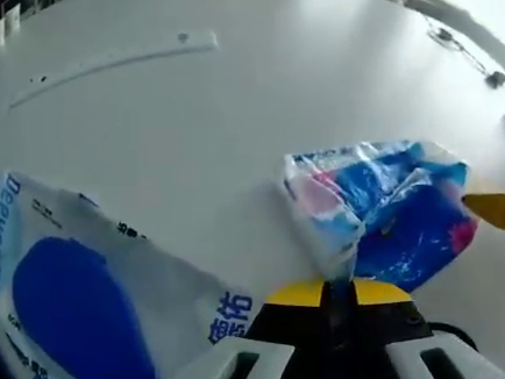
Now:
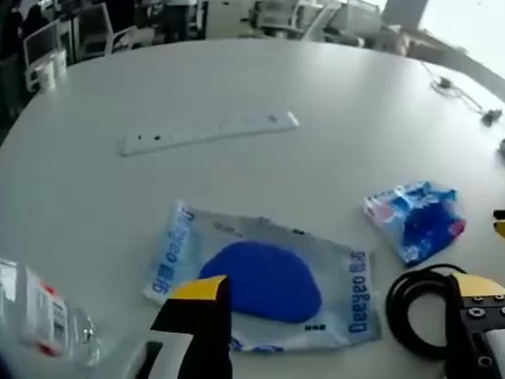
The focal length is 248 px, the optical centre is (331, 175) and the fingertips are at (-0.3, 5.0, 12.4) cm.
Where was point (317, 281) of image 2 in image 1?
[146, 337]
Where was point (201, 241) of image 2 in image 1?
[23, 228]
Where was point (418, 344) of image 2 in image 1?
out of view
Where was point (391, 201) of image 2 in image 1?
[343, 171]
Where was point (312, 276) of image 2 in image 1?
[138, 322]
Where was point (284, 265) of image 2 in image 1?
[94, 292]
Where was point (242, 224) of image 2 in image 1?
[60, 206]
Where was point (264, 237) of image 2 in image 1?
[85, 233]
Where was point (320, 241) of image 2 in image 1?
[165, 256]
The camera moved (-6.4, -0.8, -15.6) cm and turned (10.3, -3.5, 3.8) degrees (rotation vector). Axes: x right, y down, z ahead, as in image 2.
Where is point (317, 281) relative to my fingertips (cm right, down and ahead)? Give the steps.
Match in image 1: (146, 337)
Lens distortion: too large to triangulate
Estimated depth ≈ 22.2 cm
Right of the camera ≈ -1.4 cm
Down from the camera ≈ 10.2 cm
Offset = (right, down, depth) - fingertips = (-1.4, 10.2, 22.2) - (-0.3, 5.0, 12.4) = (-1.1, 5.2, 9.8) cm
Is that point where the fingertips would close? no
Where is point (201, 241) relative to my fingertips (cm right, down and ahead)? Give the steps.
Match in image 1: (23, 228)
Lens distortion: too large to triangulate
Estimated depth ≈ 20.9 cm
Right of the camera ≈ -12.4 cm
Down from the camera ≈ 6.3 cm
Offset = (right, down, depth) - fingertips = (-12.4, 6.3, 20.9) - (-0.3, 5.0, 12.4) = (-12.1, 1.3, 8.5) cm
Is that point where the fingertips would close? no
